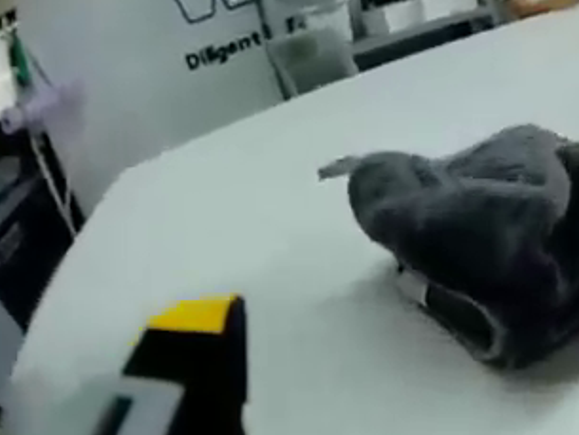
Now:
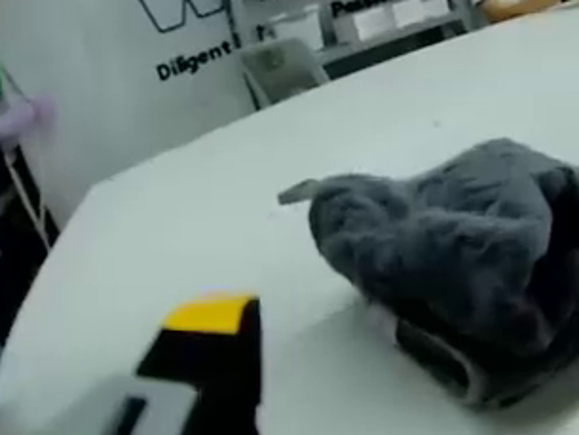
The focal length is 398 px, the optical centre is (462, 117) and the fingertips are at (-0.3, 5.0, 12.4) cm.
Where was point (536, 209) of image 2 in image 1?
[557, 178]
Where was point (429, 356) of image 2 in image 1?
[456, 317]
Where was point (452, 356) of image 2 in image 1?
[477, 316]
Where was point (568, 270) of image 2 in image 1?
out of view
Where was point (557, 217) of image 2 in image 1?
[576, 187]
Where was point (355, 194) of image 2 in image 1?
[391, 167]
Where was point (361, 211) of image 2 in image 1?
[396, 182]
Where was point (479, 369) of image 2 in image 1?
[501, 327]
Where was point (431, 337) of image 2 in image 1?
[459, 298]
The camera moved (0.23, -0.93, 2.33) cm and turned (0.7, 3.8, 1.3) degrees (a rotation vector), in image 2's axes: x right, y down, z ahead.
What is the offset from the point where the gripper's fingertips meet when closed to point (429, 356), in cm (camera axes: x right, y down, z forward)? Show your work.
In image 1: (456, 317)
Lens distortion: too large to triangulate
Estimated depth ≈ 17.6 cm
Right of the camera ≈ -1.6 cm
Down from the camera ≈ 12.2 cm
Offset = (right, down, depth) − fingertips = (-1.6, 12.2, 17.6) − (-0.3, 5.0, 12.4) = (-1.3, 7.2, 5.2) cm
Would closing now pinch that exact spot? no
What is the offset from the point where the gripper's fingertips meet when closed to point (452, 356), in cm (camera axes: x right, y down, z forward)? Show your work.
In image 1: (477, 316)
Lens distortion: too large to triangulate
Estimated depth ≈ 16.3 cm
Right of the camera ≈ -0.4 cm
Down from the camera ≈ 11.2 cm
Offset = (right, down, depth) − fingertips = (-0.4, 11.2, 16.3) − (-0.3, 5.0, 12.4) = (-0.1, 6.2, 3.9) cm
Would closing now pinch that exact spot? no
